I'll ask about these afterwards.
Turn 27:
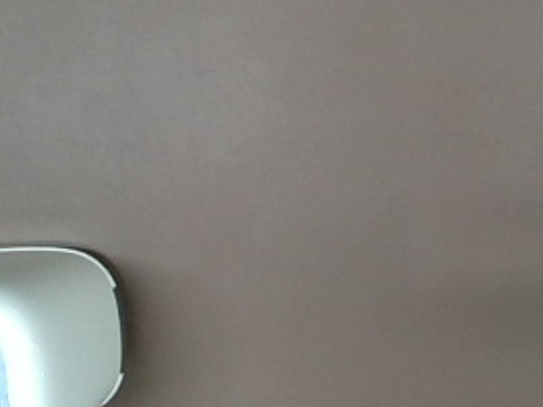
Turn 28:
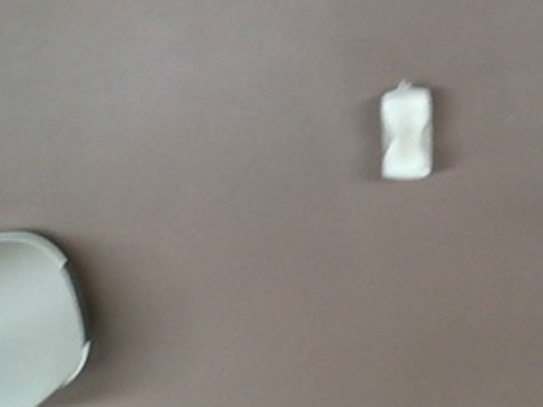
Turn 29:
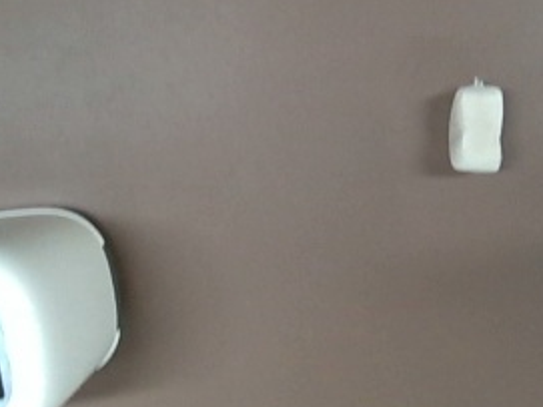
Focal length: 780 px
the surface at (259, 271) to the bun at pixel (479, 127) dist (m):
0.206
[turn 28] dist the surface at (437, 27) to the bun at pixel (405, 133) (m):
0.086
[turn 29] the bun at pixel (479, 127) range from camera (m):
0.560
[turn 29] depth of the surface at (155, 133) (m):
0.617
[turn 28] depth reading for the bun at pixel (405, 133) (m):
0.541
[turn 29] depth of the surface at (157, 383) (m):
0.642
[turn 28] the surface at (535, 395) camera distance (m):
0.598
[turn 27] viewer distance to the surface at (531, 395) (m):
0.612
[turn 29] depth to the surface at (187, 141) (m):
0.616
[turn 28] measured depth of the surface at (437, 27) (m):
0.560
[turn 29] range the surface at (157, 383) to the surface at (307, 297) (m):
0.142
